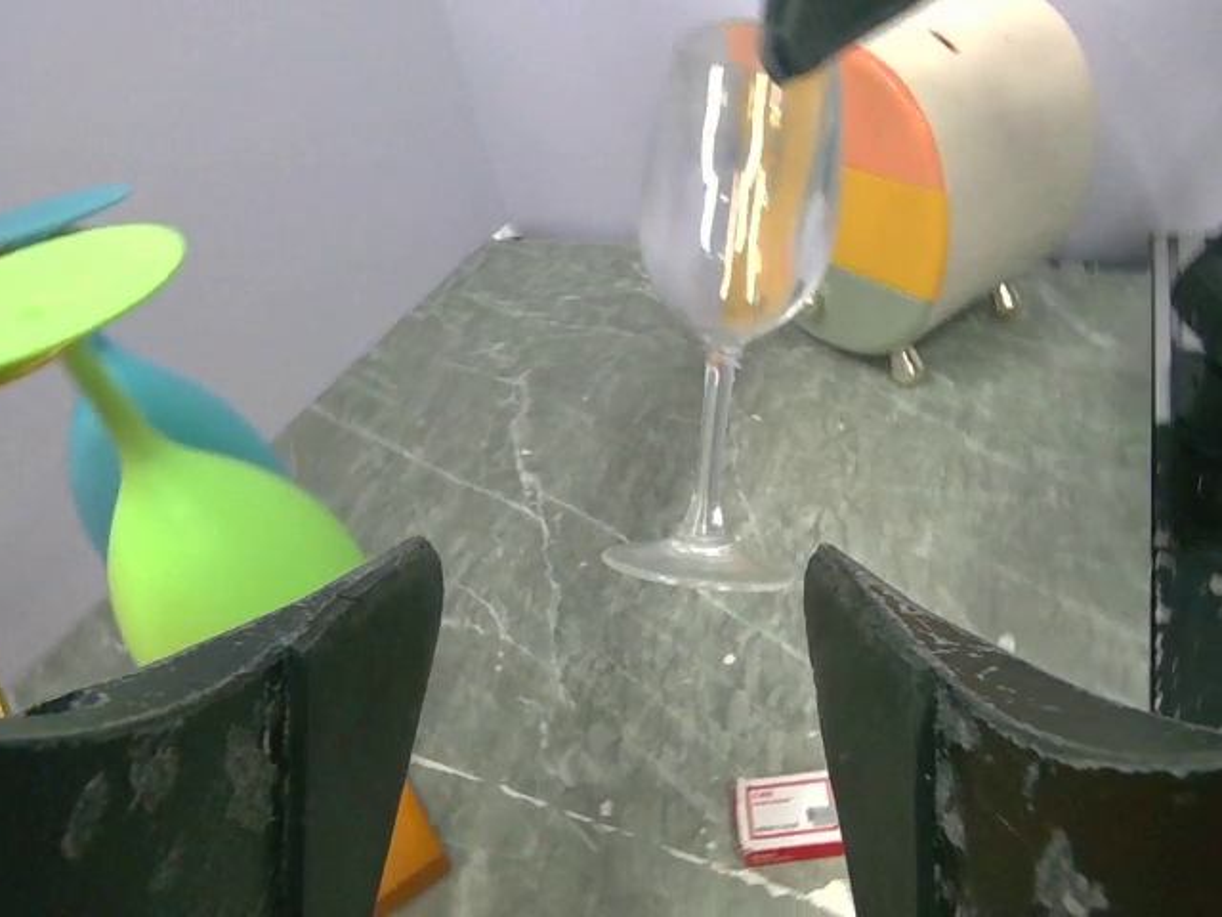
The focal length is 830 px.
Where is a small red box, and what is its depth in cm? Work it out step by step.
Position in the image: (783, 807)
Edge pixels: (781, 777), (792, 860)
Apparent span = sqrt((792 - 781)^2 + (860 - 777)^2) = 84 px
Actual span ≈ 3.9 cm
Distance from the camera = focal length * actual span / apparent span = 830 * 3.9 / 84 = 38.5 cm
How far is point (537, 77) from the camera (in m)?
0.886
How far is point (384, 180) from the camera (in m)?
0.837
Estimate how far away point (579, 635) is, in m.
0.526
